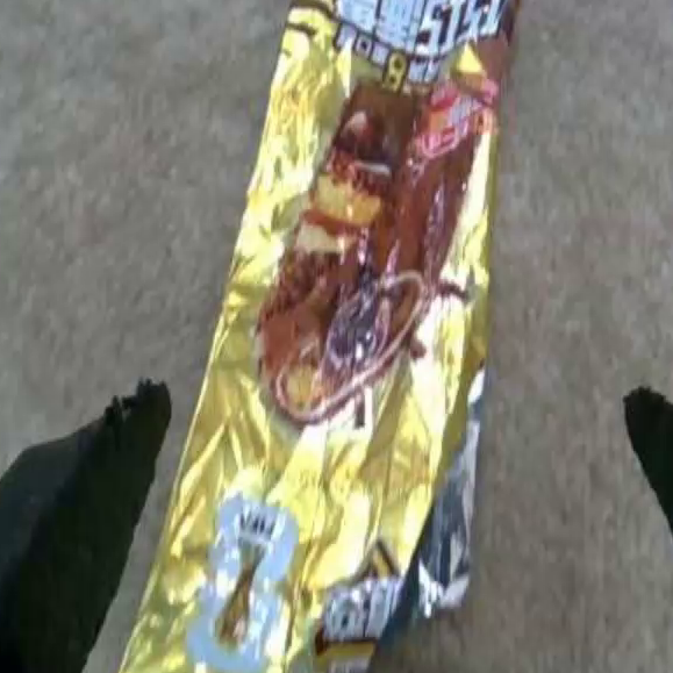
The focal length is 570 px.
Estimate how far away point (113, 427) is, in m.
0.103
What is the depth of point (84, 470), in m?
0.091
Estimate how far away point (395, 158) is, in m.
0.168
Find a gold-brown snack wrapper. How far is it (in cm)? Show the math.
Pixel: (349, 353)
Edges: (214, 340), (467, 404)
Size in pixels = sqrt((467 - 214)^2 + (404 - 340)^2) = 261 px
True size: about 6.7 cm
Distance = focal length * true size / size in pixels = 570 * 6.7 / 261 = 14.6 cm
